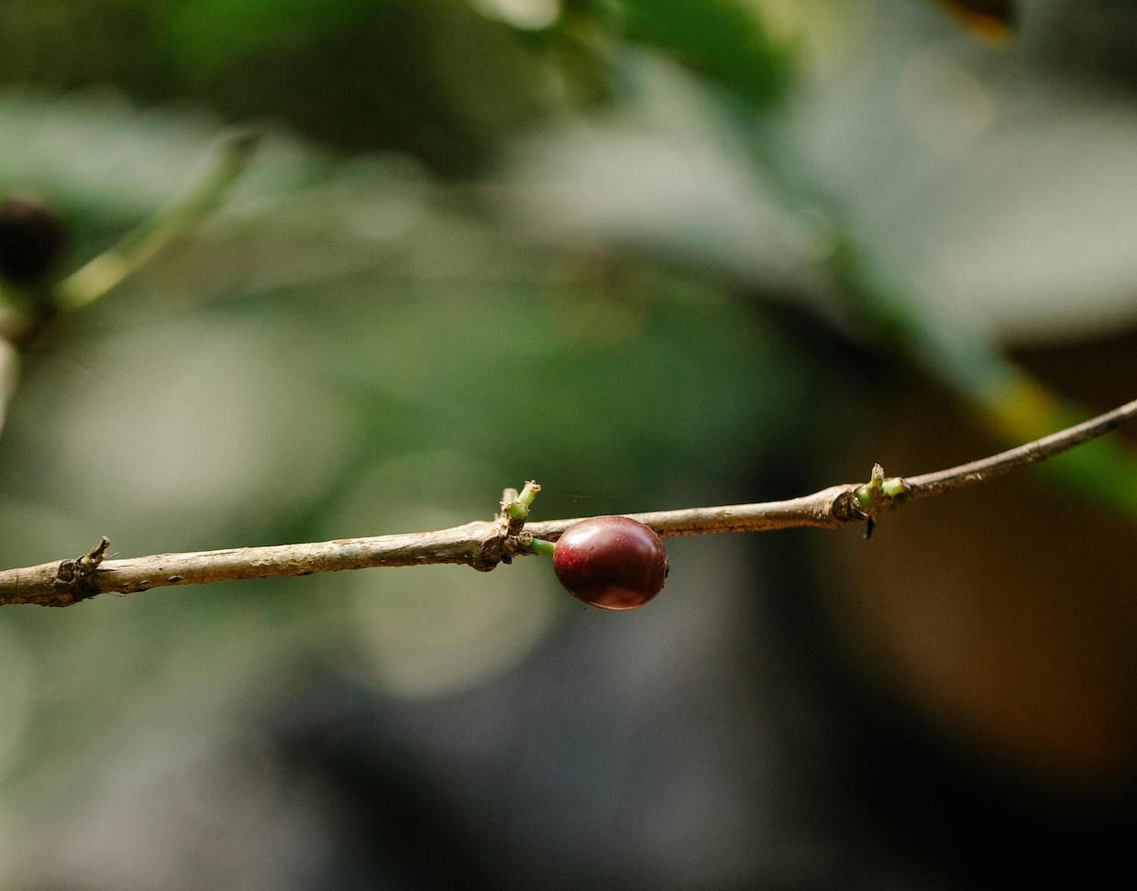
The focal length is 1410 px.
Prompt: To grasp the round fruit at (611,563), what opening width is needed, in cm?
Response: 1.1 cm

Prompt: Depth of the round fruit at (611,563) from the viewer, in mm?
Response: 162 mm

